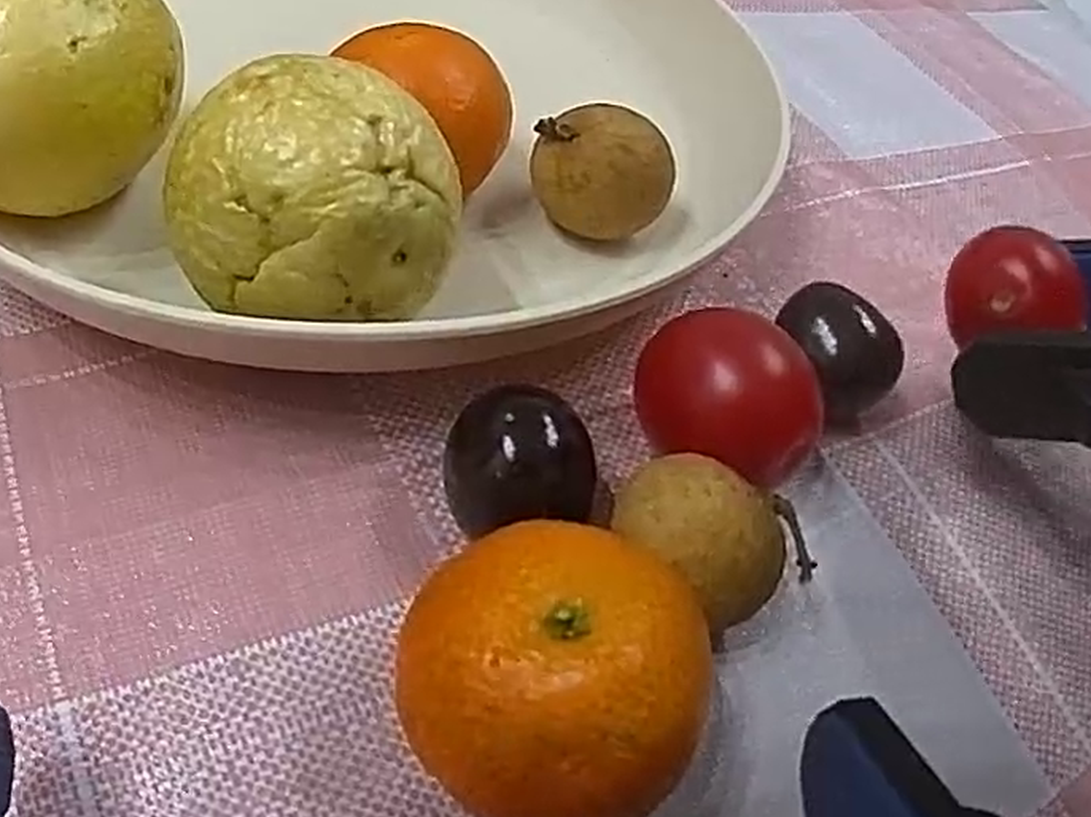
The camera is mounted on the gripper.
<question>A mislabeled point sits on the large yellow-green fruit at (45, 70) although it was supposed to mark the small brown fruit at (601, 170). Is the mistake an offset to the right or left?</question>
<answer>Left.</answer>
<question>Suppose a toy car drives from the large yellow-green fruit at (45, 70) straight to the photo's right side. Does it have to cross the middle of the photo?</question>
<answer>Yes.</answer>
